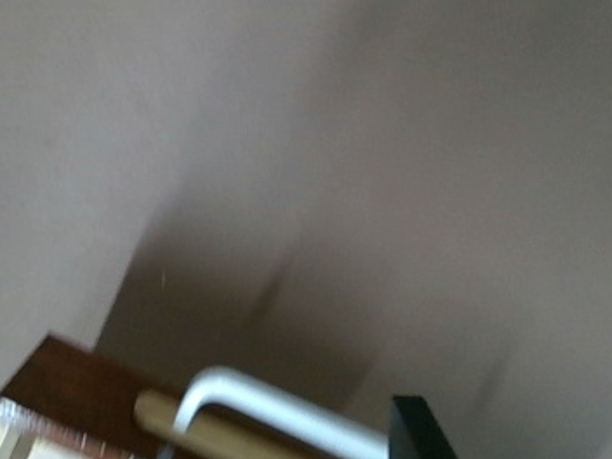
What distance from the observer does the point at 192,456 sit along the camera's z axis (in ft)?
1.038

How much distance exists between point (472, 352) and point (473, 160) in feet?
0.441

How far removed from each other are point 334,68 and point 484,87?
9.5 cm

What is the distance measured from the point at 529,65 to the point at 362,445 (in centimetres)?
25.2

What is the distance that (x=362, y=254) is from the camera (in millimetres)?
461

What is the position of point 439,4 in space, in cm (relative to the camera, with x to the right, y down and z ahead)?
(8.2, -14.0, 41.4)

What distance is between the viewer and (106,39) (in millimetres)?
414

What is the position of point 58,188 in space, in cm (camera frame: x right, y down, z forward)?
(-16.8, -2.7, 44.2)

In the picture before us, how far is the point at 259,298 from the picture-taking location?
1.538 feet

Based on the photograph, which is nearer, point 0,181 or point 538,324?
point 0,181

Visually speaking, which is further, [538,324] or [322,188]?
[538,324]

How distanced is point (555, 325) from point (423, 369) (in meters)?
0.093

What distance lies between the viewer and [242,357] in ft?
1.578

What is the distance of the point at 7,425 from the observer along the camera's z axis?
292 mm

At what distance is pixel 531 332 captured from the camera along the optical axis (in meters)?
0.481

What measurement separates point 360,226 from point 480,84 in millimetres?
119

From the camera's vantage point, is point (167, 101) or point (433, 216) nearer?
point (167, 101)

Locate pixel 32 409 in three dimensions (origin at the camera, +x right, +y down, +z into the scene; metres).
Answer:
(-0.121, 0.080, 0.295)

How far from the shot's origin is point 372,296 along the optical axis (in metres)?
0.470

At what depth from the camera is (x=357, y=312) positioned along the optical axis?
473 millimetres

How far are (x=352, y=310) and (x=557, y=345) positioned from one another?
14.2 centimetres
